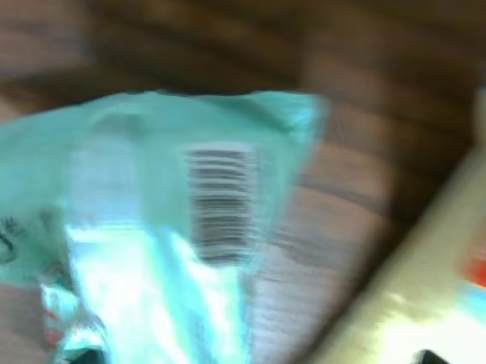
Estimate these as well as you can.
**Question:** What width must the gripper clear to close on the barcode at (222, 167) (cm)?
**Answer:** About 1.3cm, judging by the image.

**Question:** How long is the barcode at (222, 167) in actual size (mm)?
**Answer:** 23mm.

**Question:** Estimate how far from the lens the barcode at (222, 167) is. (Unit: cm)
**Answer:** Looks like 8.2cm.

